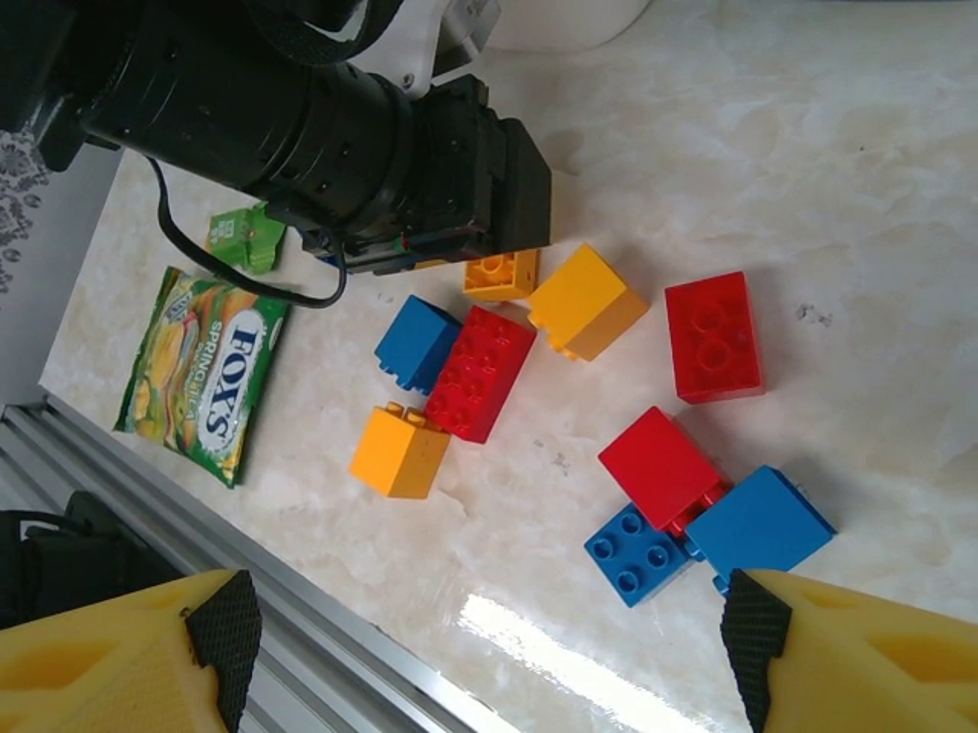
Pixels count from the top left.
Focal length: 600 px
Operator: Should a person facing the camera turn right to look at the blue brick at pixel (636,556)?
Robot: No.
Operator: If I put my fingers on the left side of the blue lego at pixel (413,351), from the camera's view, are they between the blue lego at pixel (413,351) and the blue brick at pixel (636,556)?
Robot: No.
Operator: Suppose the gripper picks items starting from the bottom of the frame and working up. Which of the blue brick at pixel (636,556) or the blue lego at pixel (413,351) does it pick second?
Robot: The blue lego.
